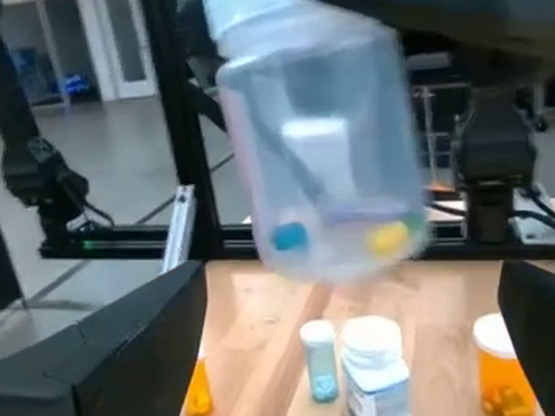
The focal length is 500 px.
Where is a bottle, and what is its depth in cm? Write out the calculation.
Location: (374, 368)
Edges: (346, 387), (409, 378)
Apparent size = sqrt((409 - 346)^2 + (387 - 378)^2) = 64 px
Real size ≈ 4.3 cm
Depth = focal length * real size / apparent size = 500 * 4.3 / 64 = 33.6 cm
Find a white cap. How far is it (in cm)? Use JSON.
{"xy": [492, 337], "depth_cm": 34.9}
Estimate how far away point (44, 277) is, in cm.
263.4
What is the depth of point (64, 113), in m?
4.698
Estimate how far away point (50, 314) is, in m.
2.261
